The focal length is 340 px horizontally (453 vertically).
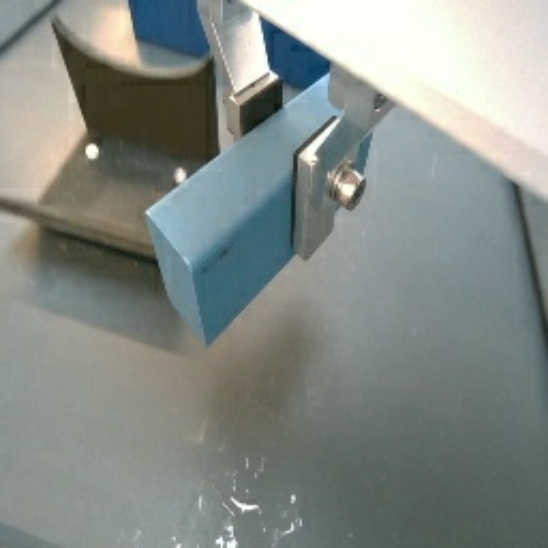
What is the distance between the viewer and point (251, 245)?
114mm

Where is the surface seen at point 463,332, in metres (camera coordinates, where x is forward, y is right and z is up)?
(0.223, 0.132, -0.030)

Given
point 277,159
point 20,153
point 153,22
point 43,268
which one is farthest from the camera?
point 153,22

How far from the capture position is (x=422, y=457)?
0.612ft

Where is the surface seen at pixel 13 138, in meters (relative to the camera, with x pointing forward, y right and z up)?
(0.287, -0.221, 0.089)

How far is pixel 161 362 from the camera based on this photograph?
20.4 cm

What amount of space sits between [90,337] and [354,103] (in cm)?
18.9

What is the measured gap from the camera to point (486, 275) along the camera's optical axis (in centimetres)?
24.6

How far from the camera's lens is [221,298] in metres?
0.115

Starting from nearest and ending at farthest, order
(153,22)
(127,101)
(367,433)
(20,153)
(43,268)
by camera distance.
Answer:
1. (367,433)
2. (43,268)
3. (127,101)
4. (20,153)
5. (153,22)

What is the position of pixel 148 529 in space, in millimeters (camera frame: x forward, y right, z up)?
(165, -59, -96)

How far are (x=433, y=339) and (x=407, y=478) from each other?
0.238ft

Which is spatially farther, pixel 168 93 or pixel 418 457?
pixel 168 93

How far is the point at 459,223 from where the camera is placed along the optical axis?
0.877 ft

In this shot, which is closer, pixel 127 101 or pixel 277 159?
pixel 277 159

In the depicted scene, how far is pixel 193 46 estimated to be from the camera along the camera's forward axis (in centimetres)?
35.2

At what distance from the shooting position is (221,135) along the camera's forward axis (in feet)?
0.994

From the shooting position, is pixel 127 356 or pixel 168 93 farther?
pixel 168 93

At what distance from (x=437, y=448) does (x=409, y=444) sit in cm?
1.6

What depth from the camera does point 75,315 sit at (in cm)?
21.5

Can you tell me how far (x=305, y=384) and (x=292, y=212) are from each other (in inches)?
4.10

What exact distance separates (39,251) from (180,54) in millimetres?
218

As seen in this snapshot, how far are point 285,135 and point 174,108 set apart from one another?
15.9 cm
